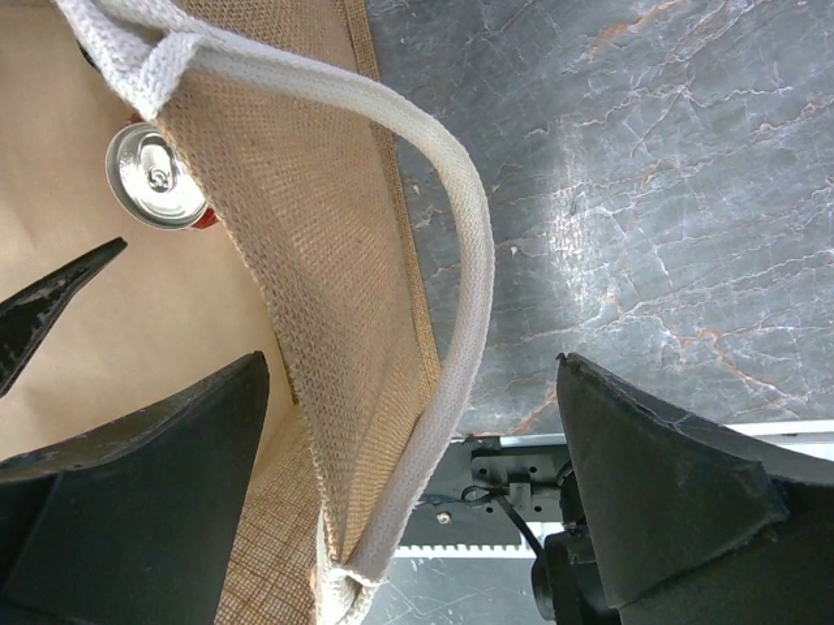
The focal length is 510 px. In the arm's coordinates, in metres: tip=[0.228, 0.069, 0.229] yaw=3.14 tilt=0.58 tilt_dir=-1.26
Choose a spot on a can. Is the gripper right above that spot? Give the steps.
Can: pixel (151, 182)
Spot straight below the gripper: (474, 233)
Error right in the image ≈ -0.150 m
Error up in the image ≈ 0.043 m
Image right, in the arm's axes = (cos(yaw), sin(yaw)) = (cos(3.14), sin(3.14)) = (-1.000, 0.002)
Image up, in the arm's axes = (-sin(yaw), cos(yaw)) = (-0.002, -1.000)
Move = error right * image right + error up * image up = -0.150 * (-1.000, 0.002) + 0.043 * (-0.002, -1.000) = (0.150, -0.043) m
Target = tip + move = (0.228, 0.069) + (0.150, -0.043) = (0.378, 0.026) m
Distance to move = sqrt(0.150^2 + (-0.043)^2) = 0.156 m
Lined up (within 0.02 m)? 0.156 >= 0.02, so no
